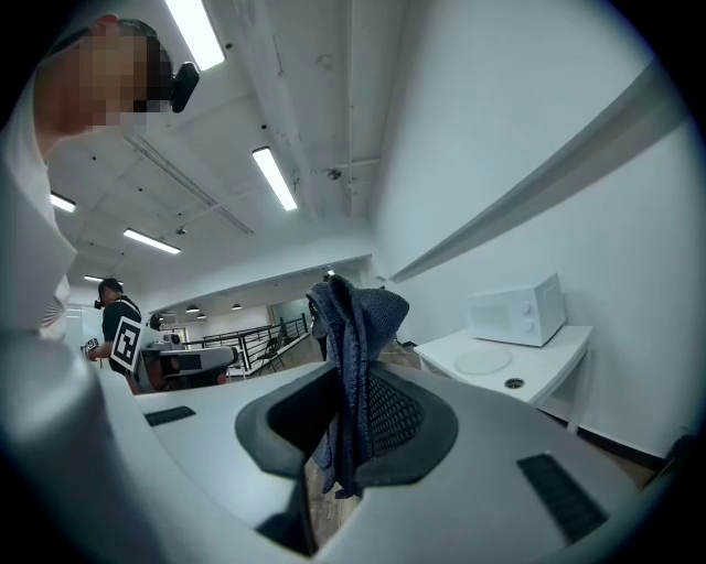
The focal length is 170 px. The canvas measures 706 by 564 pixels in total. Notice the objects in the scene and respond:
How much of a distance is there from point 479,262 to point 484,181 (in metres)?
0.673

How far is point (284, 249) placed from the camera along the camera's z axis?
12.083 feet

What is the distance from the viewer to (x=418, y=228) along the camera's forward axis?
177.2cm

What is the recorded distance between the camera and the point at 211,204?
239.2 centimetres

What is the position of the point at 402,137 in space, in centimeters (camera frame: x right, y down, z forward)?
(54.0, -154.3, 145.6)

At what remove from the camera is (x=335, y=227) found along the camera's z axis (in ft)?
12.509

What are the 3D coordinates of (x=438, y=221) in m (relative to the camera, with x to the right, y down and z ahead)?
(0.785, -0.517, 1.382)

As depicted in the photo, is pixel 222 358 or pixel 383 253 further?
pixel 383 253

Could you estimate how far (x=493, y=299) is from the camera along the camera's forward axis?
673 millimetres

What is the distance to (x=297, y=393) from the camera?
0.065 m

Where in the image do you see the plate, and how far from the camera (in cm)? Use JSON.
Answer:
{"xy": [482, 360], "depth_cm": 56.5}

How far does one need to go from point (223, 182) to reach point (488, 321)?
3.651 metres

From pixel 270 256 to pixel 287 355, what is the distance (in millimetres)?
2981

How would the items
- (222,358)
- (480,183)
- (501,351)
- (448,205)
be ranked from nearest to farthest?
(222,358) < (501,351) < (480,183) < (448,205)

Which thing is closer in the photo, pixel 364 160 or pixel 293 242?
pixel 364 160

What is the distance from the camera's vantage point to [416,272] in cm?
249.7

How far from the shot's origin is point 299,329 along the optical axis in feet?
18.824

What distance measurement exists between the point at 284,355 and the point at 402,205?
496.5cm
